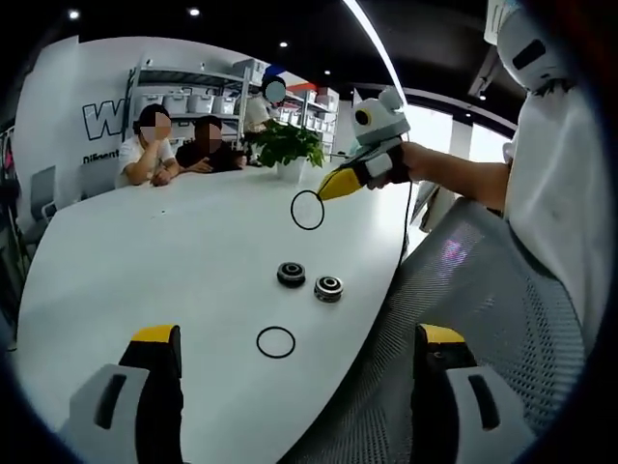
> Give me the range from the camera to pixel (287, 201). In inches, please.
Somewhere near 26.2 in.
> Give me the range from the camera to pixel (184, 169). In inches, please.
Somewhere near 40.6 in.
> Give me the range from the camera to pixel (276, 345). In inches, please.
Somewhere near 8.0 in.
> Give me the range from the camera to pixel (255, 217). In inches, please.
Somewhere near 20.6 in.
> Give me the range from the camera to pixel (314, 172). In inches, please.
Somewhere near 51.8 in.
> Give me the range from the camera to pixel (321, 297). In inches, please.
Somewhere near 10.8 in.
